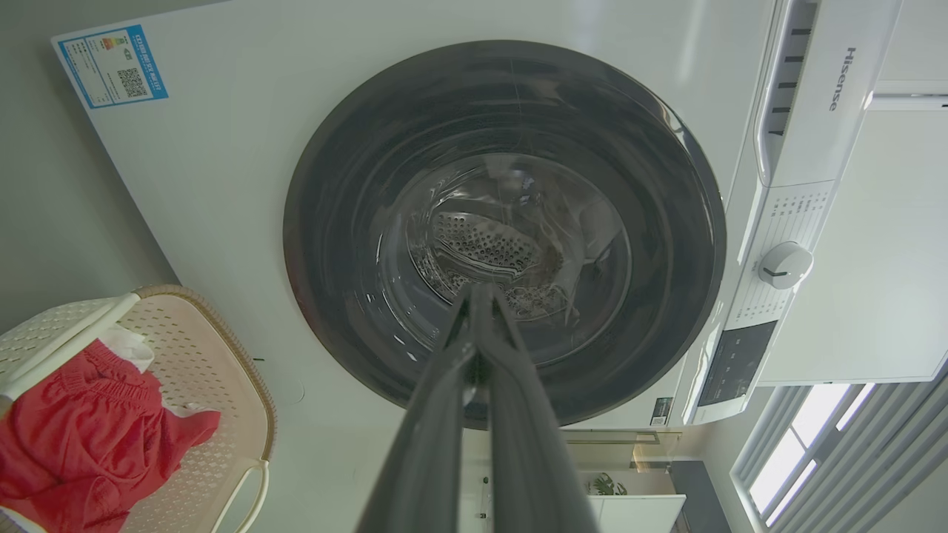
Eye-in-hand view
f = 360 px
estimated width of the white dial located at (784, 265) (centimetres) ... 5.6
